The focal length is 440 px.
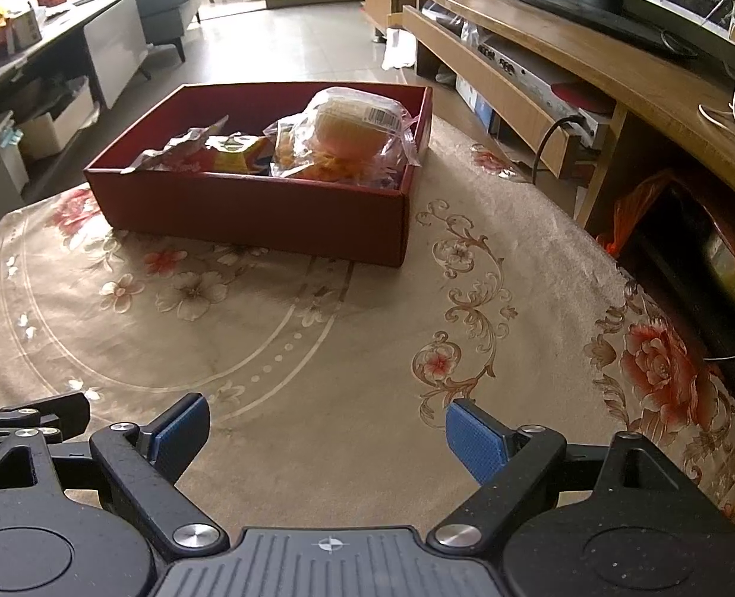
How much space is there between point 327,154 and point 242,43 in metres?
1.760

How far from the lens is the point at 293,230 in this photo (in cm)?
31.3

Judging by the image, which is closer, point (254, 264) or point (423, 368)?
point (423, 368)

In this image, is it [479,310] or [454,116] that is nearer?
[479,310]

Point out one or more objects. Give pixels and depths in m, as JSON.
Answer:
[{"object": "dark red box", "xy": [248, 209], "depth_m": 0.307}, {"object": "long wooden TV bench", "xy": [599, 62], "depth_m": 0.366}, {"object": "silver wrapper", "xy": [180, 148], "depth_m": 0.325}, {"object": "round bun", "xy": [355, 130], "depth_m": 0.291}, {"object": "yellow packet", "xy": [236, 151], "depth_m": 0.344}]

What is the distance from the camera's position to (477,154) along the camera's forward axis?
0.421 metres

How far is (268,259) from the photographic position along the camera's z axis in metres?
0.330

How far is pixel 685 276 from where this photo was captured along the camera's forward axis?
0.391 meters

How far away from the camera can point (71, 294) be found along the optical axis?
0.308 metres

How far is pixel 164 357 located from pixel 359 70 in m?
1.329

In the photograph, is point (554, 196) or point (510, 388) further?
point (554, 196)

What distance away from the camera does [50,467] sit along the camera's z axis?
0.208ft

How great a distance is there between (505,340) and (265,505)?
0.180 m

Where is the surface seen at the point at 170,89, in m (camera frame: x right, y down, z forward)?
(-0.662, -0.722, 1.294)

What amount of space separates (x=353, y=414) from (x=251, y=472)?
67 mm

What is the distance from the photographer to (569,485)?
0.277 ft

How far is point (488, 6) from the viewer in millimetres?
534

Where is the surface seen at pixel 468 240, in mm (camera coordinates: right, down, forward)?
(79, -45, 340)
